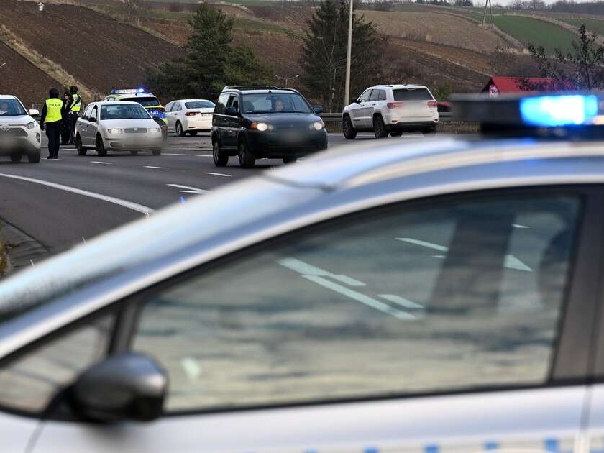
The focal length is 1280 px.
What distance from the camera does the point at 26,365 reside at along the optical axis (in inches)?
98.9

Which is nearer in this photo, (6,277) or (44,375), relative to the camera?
(44,375)

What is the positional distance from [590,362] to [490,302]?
0.87 ft

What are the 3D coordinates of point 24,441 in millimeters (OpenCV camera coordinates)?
(-532, 412, 2453)

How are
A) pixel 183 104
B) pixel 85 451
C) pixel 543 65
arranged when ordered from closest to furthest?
pixel 85 451 → pixel 543 65 → pixel 183 104

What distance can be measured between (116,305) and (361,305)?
544 millimetres

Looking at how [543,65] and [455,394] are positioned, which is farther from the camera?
[543,65]

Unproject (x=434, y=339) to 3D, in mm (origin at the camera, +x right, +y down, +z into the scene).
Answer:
(276, 234, 2676)

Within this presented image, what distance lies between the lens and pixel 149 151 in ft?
118

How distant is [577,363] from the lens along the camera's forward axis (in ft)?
8.45

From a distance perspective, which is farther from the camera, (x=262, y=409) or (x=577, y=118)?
(x=577, y=118)

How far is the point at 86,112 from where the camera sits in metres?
34.4

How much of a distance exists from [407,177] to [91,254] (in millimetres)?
886

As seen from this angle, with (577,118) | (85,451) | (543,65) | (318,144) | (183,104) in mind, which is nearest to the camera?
(85,451)

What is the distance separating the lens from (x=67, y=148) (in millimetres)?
40361

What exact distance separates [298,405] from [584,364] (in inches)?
22.7

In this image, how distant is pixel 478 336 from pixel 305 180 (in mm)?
577

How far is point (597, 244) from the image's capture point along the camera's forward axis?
8.71ft

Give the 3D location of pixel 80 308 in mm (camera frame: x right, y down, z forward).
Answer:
(-436, 162, 2517)

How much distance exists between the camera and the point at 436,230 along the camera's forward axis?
2.75 metres

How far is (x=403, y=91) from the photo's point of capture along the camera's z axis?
3808 cm

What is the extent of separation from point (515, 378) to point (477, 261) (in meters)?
0.31

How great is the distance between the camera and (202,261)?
2.56 m
